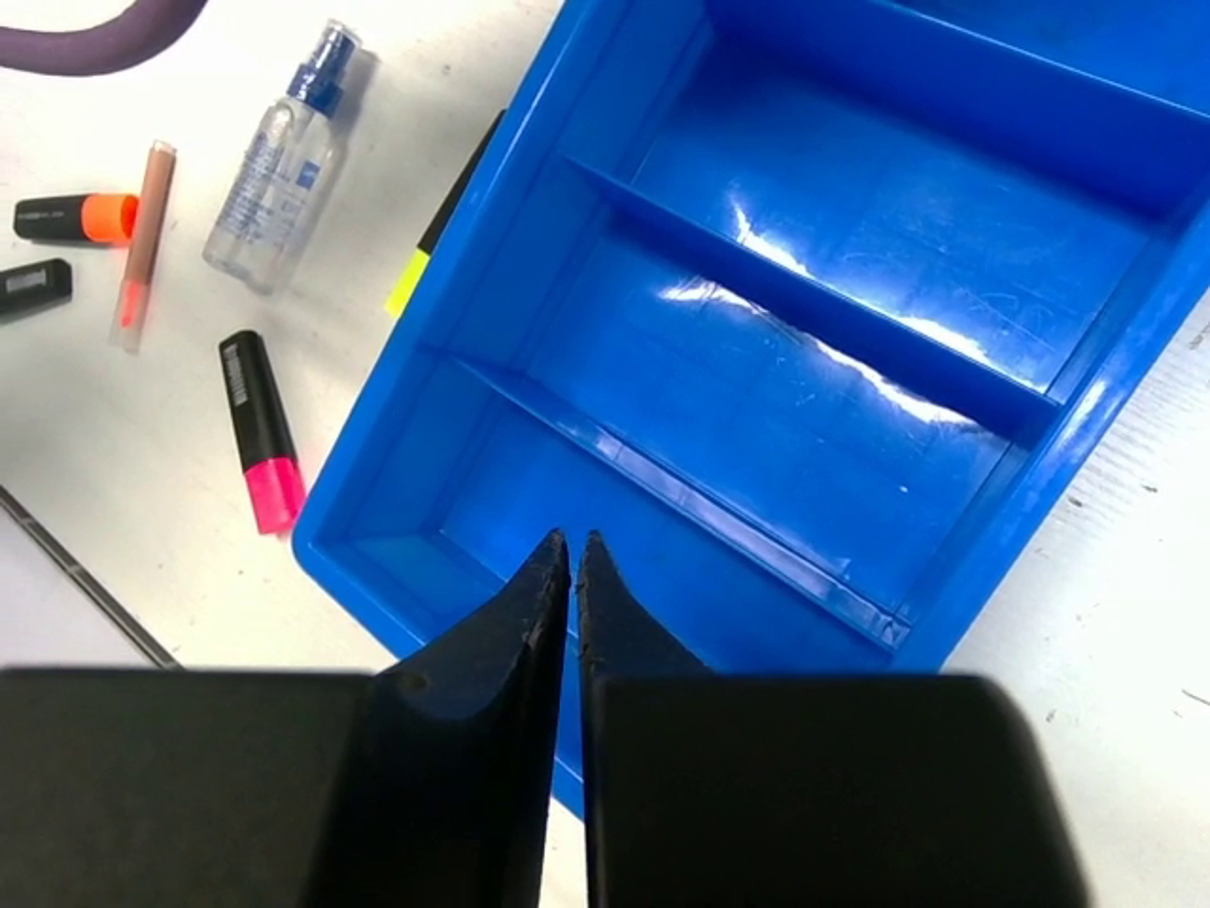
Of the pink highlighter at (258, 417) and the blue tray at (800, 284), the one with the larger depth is the pink highlighter.
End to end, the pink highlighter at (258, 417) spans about 10.7 centimetres.
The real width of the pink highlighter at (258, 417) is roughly 2.5 centimetres.
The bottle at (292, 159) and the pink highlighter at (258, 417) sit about 12.9 centimetres from each other.
